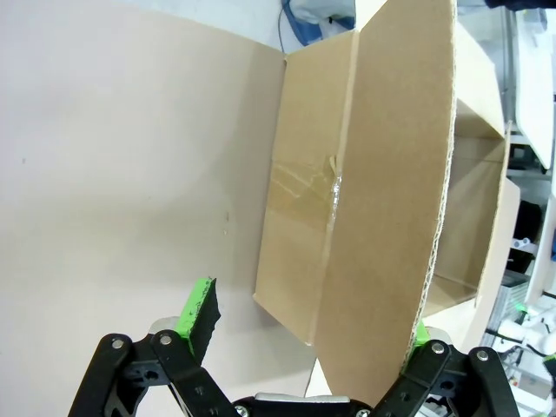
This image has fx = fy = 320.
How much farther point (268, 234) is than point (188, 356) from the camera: 8.5 inches.
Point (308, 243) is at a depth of 9.6 inches.
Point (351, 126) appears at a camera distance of 7.7 inches.
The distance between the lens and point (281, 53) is 11.6 inches.
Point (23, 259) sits 8.1 inches from the camera.
